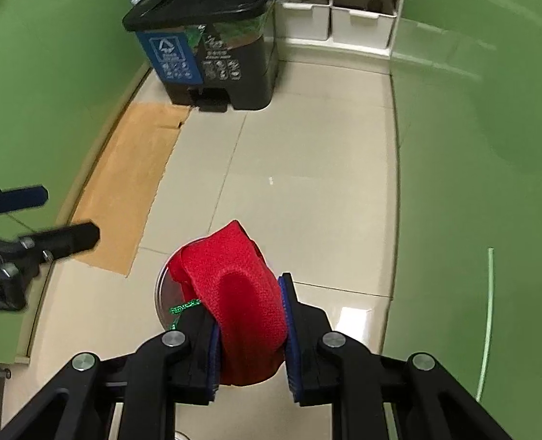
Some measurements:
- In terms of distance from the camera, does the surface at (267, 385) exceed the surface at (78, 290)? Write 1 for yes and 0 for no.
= 0
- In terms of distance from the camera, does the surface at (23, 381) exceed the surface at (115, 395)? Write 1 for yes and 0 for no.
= 1
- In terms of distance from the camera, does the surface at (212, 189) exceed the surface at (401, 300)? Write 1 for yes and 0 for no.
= 1
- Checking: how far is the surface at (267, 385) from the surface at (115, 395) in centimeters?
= 61.5
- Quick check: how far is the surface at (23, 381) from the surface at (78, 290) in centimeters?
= 41.1
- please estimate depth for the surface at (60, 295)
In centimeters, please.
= 69.7
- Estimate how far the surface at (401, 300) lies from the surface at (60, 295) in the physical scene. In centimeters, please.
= 89.8
